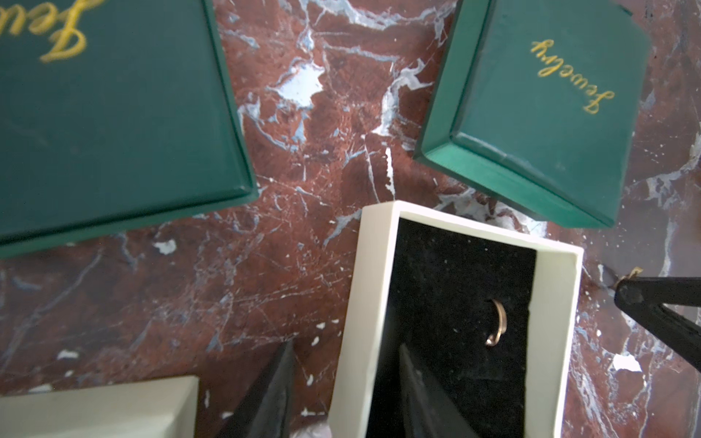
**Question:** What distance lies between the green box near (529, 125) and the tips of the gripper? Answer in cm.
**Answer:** My estimate: 10.4 cm.

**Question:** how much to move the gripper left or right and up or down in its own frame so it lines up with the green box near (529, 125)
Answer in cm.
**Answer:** The gripper should go 6.5 cm right and 7.6 cm up.

